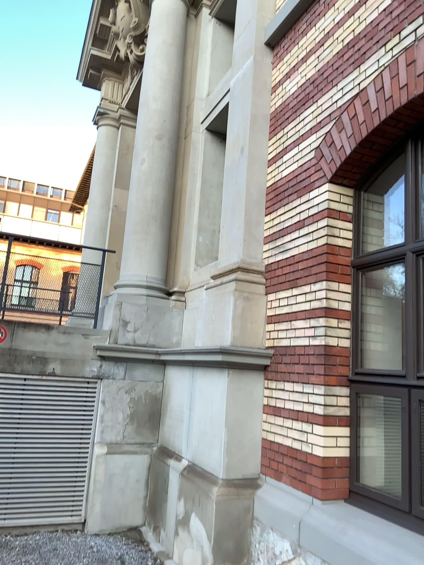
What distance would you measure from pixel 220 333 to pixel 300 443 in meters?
1.19

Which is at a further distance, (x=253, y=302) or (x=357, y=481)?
(x=253, y=302)

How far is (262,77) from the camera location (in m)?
4.71

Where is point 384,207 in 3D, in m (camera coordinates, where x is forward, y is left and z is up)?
(3.92, -1.45, 0.58)

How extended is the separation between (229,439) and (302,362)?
38.0 inches

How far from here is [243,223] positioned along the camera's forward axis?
14.8ft

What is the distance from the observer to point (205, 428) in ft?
14.0

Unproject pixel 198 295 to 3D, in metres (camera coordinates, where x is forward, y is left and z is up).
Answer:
(4.75, 0.13, -0.20)

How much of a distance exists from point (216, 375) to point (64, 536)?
2419mm

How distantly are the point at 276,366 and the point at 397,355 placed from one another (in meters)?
0.97

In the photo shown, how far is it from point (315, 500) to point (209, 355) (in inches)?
58.2

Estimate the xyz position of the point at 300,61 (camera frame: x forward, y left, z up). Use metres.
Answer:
(4.30, -0.82, 1.97)

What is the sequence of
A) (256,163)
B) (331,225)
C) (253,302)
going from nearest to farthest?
(331,225) → (253,302) → (256,163)

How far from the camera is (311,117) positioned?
400 centimetres

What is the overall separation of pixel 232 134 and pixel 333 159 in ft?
5.44

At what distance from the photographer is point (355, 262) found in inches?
141

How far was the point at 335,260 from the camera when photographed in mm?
3604

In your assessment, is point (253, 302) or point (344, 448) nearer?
point (344, 448)

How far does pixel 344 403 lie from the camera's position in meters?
3.26

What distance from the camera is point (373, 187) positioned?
385cm

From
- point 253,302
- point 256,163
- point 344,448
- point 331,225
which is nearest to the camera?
point 344,448

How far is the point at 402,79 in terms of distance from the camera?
3.01 m
